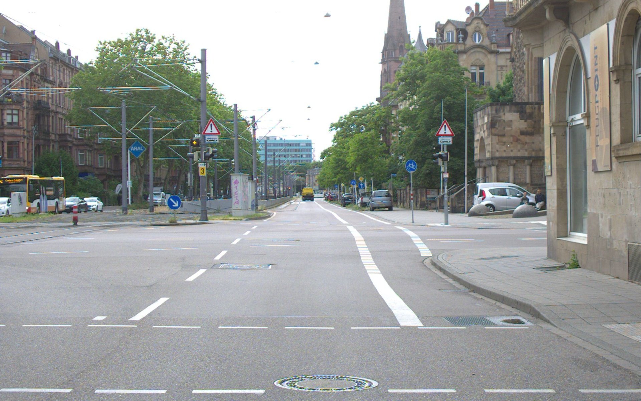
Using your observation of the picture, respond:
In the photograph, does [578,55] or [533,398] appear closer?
[533,398]

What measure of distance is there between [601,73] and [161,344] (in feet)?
32.9

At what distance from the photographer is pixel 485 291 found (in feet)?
58.5

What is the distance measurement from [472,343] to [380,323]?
2.00 m

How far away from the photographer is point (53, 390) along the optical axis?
8.34m

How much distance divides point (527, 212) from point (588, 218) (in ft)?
113

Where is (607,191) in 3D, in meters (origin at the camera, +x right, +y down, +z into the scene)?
(4.55, -0.07, 18.04)

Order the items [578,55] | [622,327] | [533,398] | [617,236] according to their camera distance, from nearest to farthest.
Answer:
[533,398] → [622,327] → [617,236] → [578,55]

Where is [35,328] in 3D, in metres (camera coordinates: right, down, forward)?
(-2.96, 1.38, 12.01)

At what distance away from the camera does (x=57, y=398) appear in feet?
26.1

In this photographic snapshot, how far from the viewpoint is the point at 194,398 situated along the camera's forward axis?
8033 millimetres

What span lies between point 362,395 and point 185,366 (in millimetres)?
2028

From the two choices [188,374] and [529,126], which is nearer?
[188,374]

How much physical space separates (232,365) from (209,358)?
0.42 m

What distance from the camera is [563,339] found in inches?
451

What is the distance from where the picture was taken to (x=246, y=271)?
70.5ft

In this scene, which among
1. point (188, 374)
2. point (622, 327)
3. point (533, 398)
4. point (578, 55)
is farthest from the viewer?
point (578, 55)

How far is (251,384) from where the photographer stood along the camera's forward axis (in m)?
8.64

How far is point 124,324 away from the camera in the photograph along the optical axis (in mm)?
12522

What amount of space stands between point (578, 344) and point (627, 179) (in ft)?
20.1

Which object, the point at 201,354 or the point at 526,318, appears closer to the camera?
the point at 201,354

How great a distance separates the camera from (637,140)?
16.6 m

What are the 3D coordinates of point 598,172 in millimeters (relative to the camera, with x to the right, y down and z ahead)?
(4536, -380, 18505)
